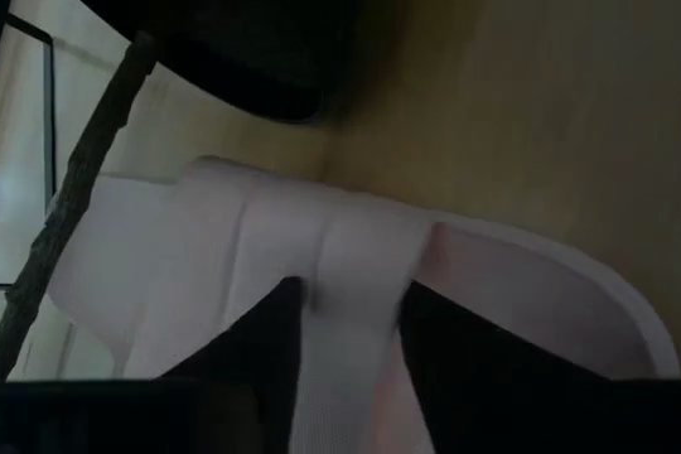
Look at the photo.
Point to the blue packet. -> I can't spot any blue packet.
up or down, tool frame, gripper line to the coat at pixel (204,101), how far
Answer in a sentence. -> I'd need a view that shows the coat, and this one doesn't.
